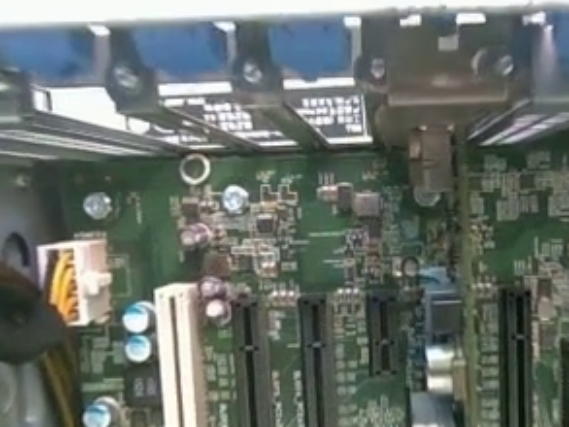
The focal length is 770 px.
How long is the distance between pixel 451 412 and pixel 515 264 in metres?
0.07

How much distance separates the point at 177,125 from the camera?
6.32 inches

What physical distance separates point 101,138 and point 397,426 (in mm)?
123

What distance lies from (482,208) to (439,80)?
0.11m

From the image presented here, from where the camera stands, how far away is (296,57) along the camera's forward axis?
4.68 inches

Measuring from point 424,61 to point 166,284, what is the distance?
0.14 m

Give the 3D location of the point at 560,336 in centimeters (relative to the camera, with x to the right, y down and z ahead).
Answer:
(8.6, 3.8, 22.7)

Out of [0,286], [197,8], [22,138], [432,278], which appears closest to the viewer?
[197,8]

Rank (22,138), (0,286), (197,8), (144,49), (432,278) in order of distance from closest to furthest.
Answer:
(197,8)
(144,49)
(22,138)
(0,286)
(432,278)

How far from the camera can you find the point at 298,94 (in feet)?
0.44

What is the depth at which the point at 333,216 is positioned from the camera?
23.7 centimetres

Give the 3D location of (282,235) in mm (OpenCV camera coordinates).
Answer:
(0, 7, 239)

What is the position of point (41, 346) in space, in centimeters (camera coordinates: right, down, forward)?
(-5.9, 3.3, 19.7)

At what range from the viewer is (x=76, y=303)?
0.22 m

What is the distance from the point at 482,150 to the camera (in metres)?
0.23

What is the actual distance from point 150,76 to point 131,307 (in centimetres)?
12.1

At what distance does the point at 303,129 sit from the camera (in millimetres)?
180

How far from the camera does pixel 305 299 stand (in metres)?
0.24

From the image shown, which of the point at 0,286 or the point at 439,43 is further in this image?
the point at 0,286

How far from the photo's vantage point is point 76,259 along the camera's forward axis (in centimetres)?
22.4

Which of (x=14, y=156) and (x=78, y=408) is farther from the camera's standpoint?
(x=78, y=408)

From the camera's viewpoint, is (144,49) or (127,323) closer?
(144,49)

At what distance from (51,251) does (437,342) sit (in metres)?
0.11
